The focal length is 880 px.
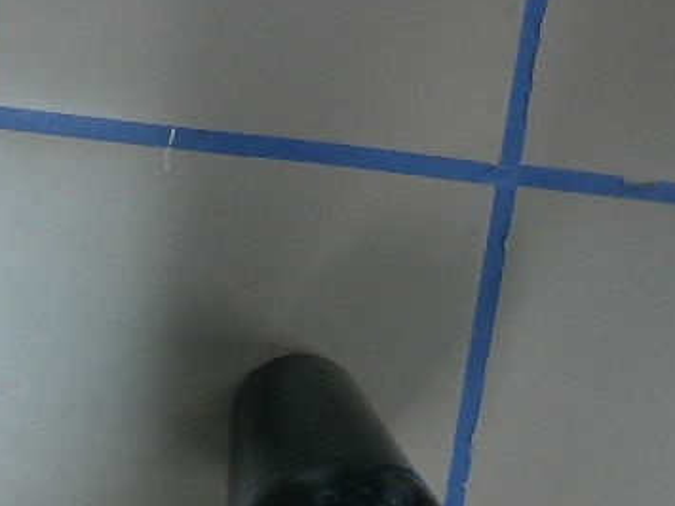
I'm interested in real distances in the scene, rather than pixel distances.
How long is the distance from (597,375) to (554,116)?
0.408ft

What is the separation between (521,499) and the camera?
1.418 ft

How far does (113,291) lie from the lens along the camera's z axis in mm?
392

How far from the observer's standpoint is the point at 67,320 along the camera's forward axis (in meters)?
0.39

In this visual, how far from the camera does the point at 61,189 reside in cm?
38.3

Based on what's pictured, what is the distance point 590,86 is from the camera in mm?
410

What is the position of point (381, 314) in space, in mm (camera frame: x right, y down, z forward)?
(20, 29, 411)

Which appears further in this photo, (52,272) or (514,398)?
(514,398)

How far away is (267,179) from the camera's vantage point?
1.297 ft

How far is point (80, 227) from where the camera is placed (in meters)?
0.39

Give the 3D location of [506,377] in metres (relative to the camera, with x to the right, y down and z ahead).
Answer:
(0.080, 0.059, 0.423)

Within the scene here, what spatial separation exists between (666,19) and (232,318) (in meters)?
0.24

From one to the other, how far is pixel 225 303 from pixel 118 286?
49 mm

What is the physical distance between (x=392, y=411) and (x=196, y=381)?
0.307 feet

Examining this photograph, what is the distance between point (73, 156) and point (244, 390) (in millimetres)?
129

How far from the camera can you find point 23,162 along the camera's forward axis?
37.9 centimetres

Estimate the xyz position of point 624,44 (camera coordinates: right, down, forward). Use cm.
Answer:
(12.8, -9.3, 41.0)

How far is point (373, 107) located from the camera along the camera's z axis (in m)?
0.40

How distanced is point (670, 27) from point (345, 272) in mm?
183

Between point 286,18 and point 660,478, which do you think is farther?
point 660,478

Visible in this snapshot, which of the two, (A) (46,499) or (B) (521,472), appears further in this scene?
(B) (521,472)
